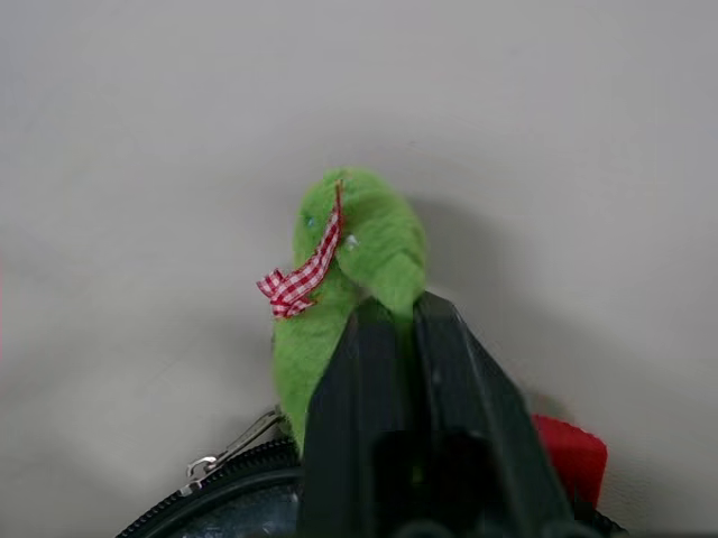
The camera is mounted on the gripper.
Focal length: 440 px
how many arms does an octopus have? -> Eight arms.
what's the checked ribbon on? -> The red and white checked ribbon is on the green plush.
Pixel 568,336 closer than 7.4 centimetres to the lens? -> no
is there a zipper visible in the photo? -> Yes, at the bottom left.
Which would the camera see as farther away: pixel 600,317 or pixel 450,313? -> pixel 600,317
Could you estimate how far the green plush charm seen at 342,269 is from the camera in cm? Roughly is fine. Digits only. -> 10
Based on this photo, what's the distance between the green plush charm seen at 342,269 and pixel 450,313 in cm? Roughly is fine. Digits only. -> 3
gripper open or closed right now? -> It's mostly closed, with the fingers pinching part of the green plush.
